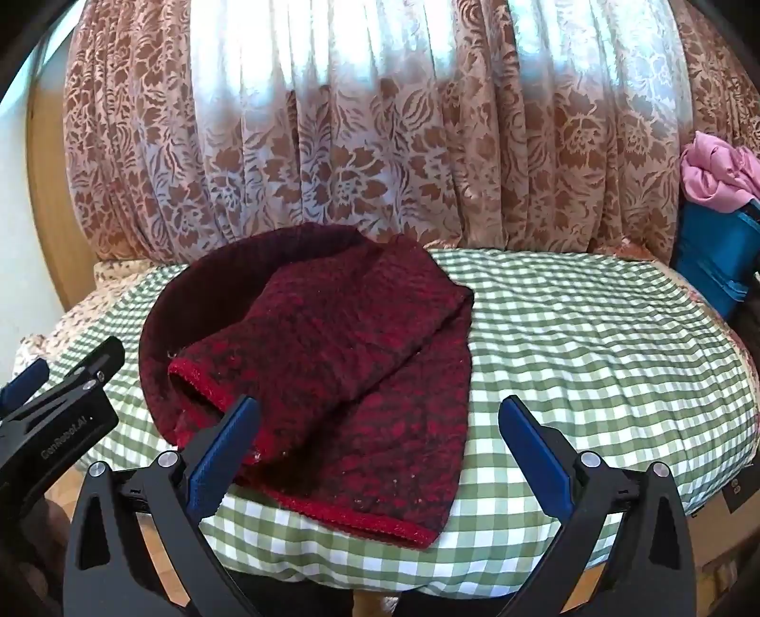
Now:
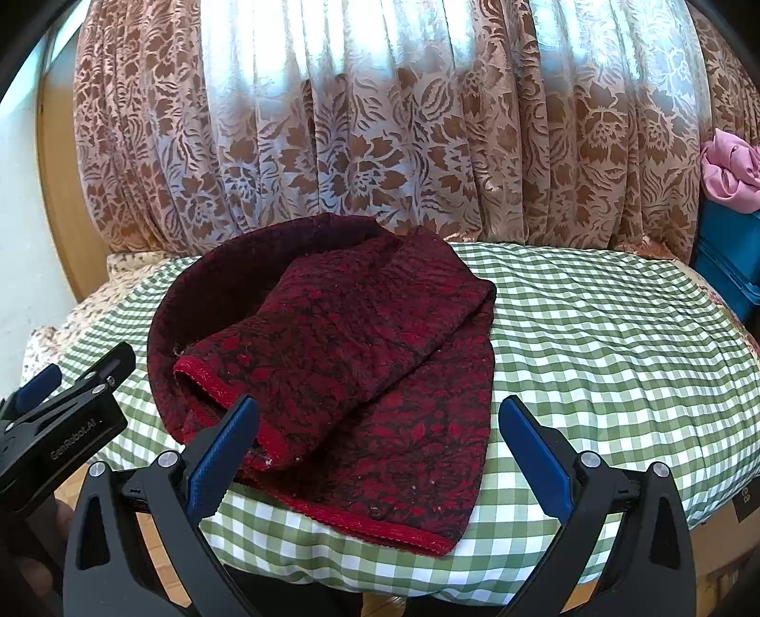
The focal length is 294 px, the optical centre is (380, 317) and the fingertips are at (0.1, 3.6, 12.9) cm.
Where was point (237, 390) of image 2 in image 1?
[228, 390]
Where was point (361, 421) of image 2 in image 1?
[344, 420]
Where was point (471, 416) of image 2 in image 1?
[450, 414]
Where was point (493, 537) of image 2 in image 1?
[475, 530]
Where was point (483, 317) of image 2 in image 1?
[461, 321]
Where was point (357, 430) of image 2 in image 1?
[341, 428]
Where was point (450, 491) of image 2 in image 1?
[430, 484]
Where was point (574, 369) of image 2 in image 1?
[551, 368]
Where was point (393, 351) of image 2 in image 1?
[373, 353]
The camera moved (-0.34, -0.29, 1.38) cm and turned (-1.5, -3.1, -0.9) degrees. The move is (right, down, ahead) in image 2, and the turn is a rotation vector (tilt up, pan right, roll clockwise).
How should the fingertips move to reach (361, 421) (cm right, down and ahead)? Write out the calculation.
Same point in image 1: (344, 420)
Lens distortion: too large to triangulate
Estimated depth ~ 23.6 cm
Right of the camera ~ -1.6 cm
Down from the camera ~ 8.8 cm
From the fingertips = (right, down, depth) - fingertips = (-1.6, 8.8, 23.6) - (0.1, 3.6, 12.9) = (-1.7, 5.2, 10.7) cm
Between the fingers? no
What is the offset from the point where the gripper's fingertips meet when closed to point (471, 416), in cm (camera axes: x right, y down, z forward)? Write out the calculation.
Same point in image 1: (450, 414)
Lens distortion: small
Without the rotation = (450, 414) rotated by (1.5, 3.1, 0.9) degrees = (465, 408)
Shift in y = 408 - 416 = -8 px, too small to triangulate
Estimated depth ~ 22.6 cm
Right of the camera ~ 7.6 cm
Down from the camera ~ 8.3 cm
From the fingertips = (right, down, depth) - fingertips = (7.6, 8.3, 22.6) - (0.1, 3.6, 12.9) = (7.5, 4.7, 9.7) cm
Between the fingers? no
